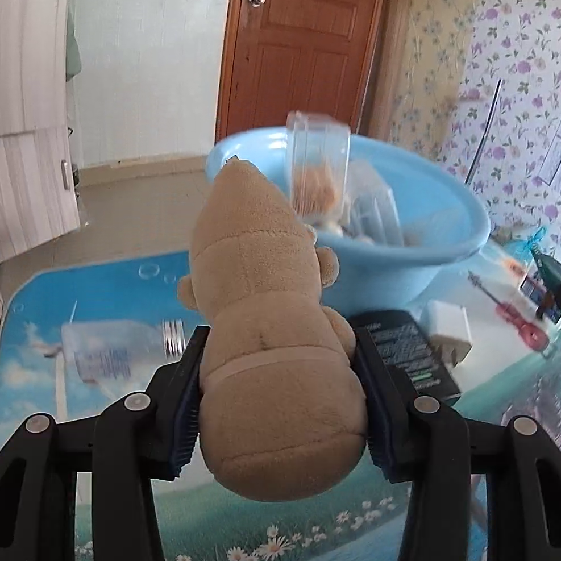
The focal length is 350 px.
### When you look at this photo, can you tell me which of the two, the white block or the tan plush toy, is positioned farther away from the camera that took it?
The white block.

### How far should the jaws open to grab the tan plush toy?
About 3.8 cm.

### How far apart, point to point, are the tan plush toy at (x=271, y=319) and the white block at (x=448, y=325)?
About 20.9 cm.

